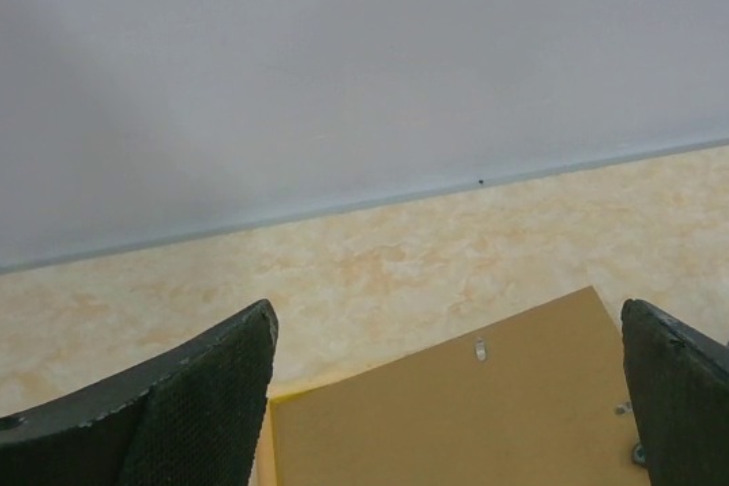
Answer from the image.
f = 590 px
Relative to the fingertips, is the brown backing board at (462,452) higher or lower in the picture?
Lower
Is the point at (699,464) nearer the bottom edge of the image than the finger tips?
Yes
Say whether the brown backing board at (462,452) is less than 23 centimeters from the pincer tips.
No
